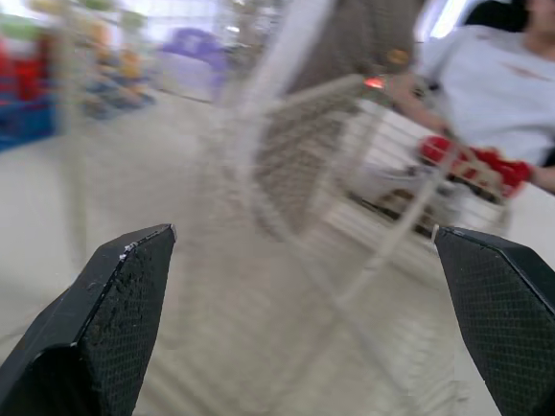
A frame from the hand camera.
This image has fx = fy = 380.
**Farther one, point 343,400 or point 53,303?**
Point 343,400.

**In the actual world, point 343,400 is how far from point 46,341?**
10.1 inches.

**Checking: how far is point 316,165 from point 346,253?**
5.1 inches.

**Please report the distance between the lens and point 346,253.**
15.4 inches.

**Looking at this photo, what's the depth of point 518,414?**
2.7 inches.

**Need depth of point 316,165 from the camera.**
11.7 inches.

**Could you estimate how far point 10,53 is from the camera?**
14.6 inches.

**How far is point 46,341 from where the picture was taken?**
2.1 inches.

